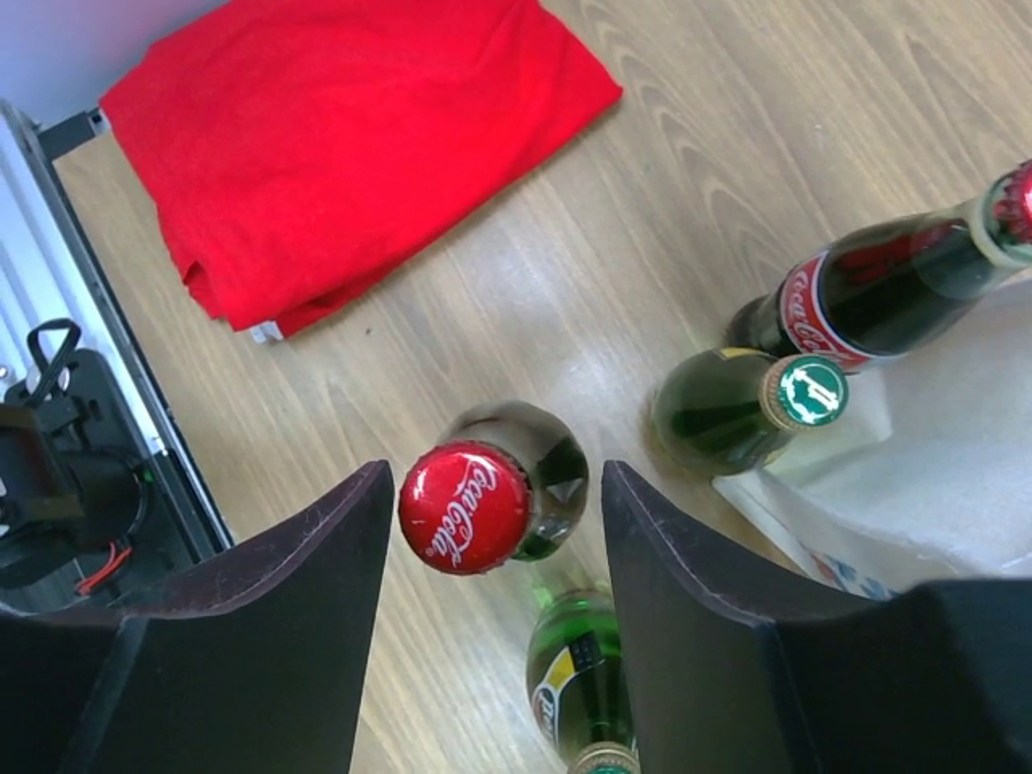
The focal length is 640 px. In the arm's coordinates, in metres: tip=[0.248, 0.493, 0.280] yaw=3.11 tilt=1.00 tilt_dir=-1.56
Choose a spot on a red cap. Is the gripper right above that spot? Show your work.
Red cap: at (470, 508)
Spot straight below the gripper: (494, 474)
Offset right in the image ≈ -0.003 m
Offset up in the image ≈ -0.007 m
Image right, in the arm's axes = (cos(yaw), sin(yaw)) = (cos(3.11), sin(3.11)) = (-1.000, 0.032)
Image up, in the arm's axes = (-sin(yaw), cos(yaw)) = (-0.032, -1.000)
Move = offset right × image right + offset up × image up = -0.003 × (-1.000, 0.032) + (-0.007) × (-0.032, -1.000) = (0.003, 0.007) m
New position = tip + move = (0.248, 0.493) + (0.003, 0.007) = (0.251, 0.500) m
Length of the move = √(0.003² + 0.007²) = 0.008 m
Lined up (within 0.02 m)? 0.008 < 0.02, so yes
